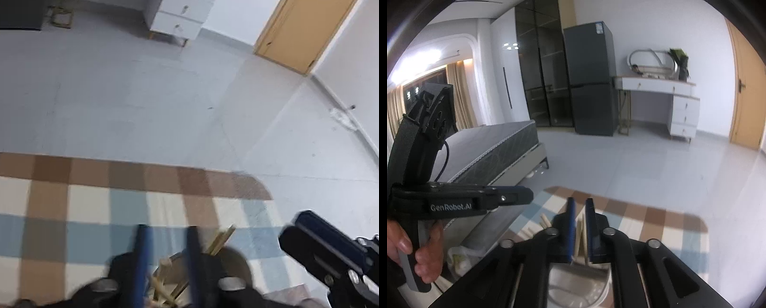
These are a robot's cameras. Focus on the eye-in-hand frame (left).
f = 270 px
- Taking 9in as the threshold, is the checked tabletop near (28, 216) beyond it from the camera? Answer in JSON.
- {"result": true}
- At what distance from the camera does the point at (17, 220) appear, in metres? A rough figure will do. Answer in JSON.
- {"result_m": 0.30}
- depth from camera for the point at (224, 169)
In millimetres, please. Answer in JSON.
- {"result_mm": 1113}
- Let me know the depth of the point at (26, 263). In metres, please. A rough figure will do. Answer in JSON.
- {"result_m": 0.27}
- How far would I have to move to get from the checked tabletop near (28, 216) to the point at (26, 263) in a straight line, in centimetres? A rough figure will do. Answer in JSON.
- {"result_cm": 7}
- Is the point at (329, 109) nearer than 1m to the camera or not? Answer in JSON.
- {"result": false}
